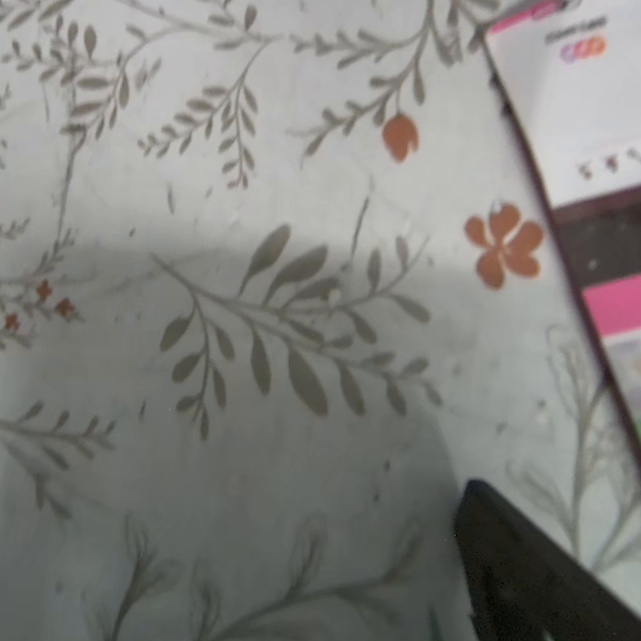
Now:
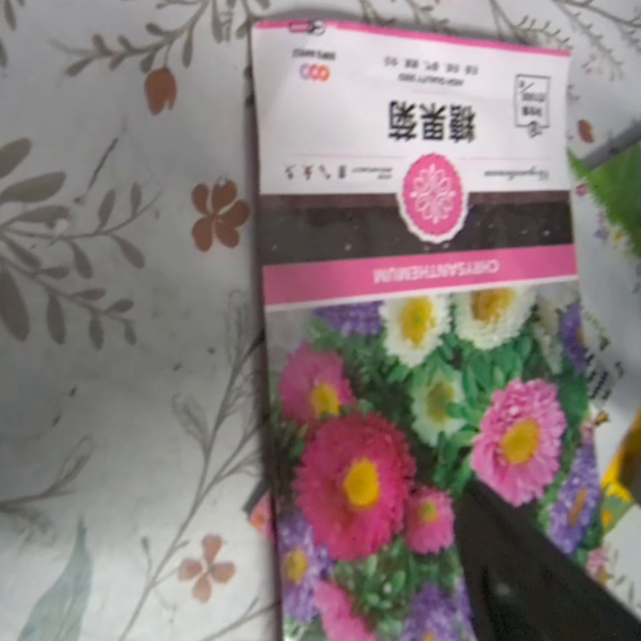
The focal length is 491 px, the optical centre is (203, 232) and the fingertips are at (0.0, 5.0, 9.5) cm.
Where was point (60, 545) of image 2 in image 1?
[414, 640]
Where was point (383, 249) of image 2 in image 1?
out of view
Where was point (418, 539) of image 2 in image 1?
out of view
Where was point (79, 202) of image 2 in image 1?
[346, 270]
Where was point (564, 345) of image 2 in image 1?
out of view
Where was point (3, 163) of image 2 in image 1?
[270, 251]
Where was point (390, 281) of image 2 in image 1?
out of view
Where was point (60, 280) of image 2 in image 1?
[346, 350]
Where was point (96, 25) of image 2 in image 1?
[322, 101]
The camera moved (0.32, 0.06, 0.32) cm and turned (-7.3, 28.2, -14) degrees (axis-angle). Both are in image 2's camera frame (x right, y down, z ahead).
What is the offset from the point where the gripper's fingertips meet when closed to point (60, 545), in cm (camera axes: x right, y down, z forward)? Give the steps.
In image 1: (414, 640)
Lens distortion: small, but non-square pixels can throw off triangulation
Estimated depth ≈ 10.5 cm
Right of the camera ≈ -3.1 cm
Down from the camera ≈ 6.3 cm
From the fingertips = (right, down, depth) - fingertips = (-3.1, 6.3, 10.5) - (0.0, 5.0, 9.5) = (-3.1, 1.3, 1.0) cm
Is that point where the fingertips would close? maybe
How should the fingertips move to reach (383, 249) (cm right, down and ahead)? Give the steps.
In image 1: out of view, so can't triangulate
Estimated depth ≈ 13.5 cm
Right of the camera = (x - centre x) * depth / focal length = (383 - 203) * 13.5 / 491 = 4.9 cm
Down from the camera = (y - centre y) * depth / focal length = (249 - 232) * 13.5 / 491 = 0.5 cm
From the fingertips = (right, down, depth) - fingertips = (4.9, 0.5, 13.5) - (0.0, 5.0, 9.5) = (4.9, -4.5, 4.0) cm
Is that point where the fingertips would close? no
